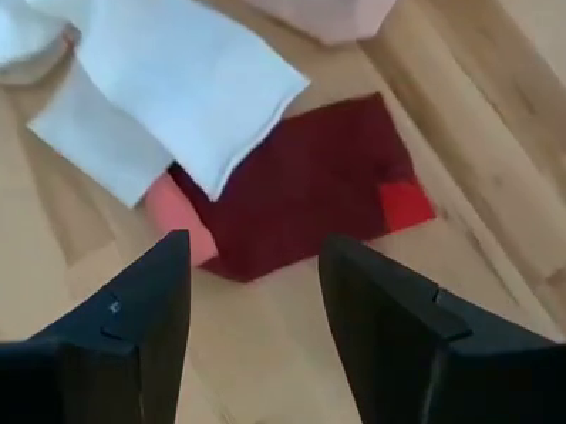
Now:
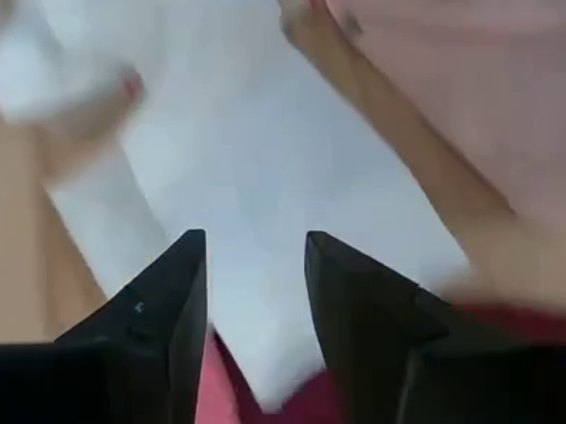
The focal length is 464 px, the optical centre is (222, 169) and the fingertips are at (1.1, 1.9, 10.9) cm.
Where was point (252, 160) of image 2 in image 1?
[163, 57]
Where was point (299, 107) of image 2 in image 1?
[182, 20]
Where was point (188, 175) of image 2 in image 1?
[125, 76]
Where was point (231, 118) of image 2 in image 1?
[142, 37]
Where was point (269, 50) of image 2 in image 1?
out of view
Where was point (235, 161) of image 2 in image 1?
[153, 60]
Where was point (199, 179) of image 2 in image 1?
[134, 76]
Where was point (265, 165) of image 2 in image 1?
[172, 58]
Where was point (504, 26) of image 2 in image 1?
out of view
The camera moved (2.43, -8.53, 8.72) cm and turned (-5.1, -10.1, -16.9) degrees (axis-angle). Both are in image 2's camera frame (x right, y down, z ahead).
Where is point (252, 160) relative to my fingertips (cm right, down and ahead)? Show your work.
Same point in image 1: (163, 57)
Lens distortion: small
Without the rotation = (163, 57) rotated by (5.1, 10.1, 16.9) degrees = (286, 12)
Disparity in y = 12 − 160 = -148 px
Pixels from centre = 12 − 169 = -157 px
Depth = (focal length × move down − pixels from centre × move ahead) ÷ disparity = (464 × (-8.53) − (-157) × 8.72) ÷ (-148) = (-3957.92 − (-1369.04)) ÷ (-148) = -2588.88 ÷ (-148) = 17.5 cm
Right of the camera = (x − centre x) × depth ÷ focal length = (252 − 222) × 17.5 ÷ 464 = 1.1 cm
Down from the camera = (y − centre y) × depth ÷ focal length = (160 − 169) × 17.5 ÷ 464 = -0.3 cm
From the fingertips = (right, down, depth) − fingertips = (1.1, -0.3, 17.5) − (1.1, 1.9, 10.9) = (0.0, -2.2, 6.6) cm
If I closed now, would that point be between the fingertips? no
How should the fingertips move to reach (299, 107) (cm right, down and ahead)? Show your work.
Same point in image 1: (182, 20)
Lens distortion: small
Without the rotation = (182, 20) rotated by (5.1, 10.1, 16.9) degrees = (316, -21)
Disparity in y = -21 − 107 = -128 px
Pixels from centre = -21 − 169 = -190 px
Depth = (focal length × move down − pixels from centre × move ahead) ÷ disparity = (464 × (-8.53) − (-190) × 8.72) ÷ (-128) = (-3957.92 − (-1656.8)) ÷ (-128) = -2301.12 ÷ (-128) = 18.0 cm
Right of the camera = (x − centre x) × depth ÷ focal length = (299 − 222) × 18.0 ÷ 464 = 3.0 cm
Down from the camera = (y − centre y) × depth ÷ focal length = (107 − 169) × 18.0 ÷ 464 = -2.4 cm
From the fingertips = (right, down, depth) − fingertips = (3.0, -2.4, 18.0) − (1.1, 1.9, 10.9) = (1.9, -4.3, 7.1) cm
If I closed now, would that point be between the fingertips? no
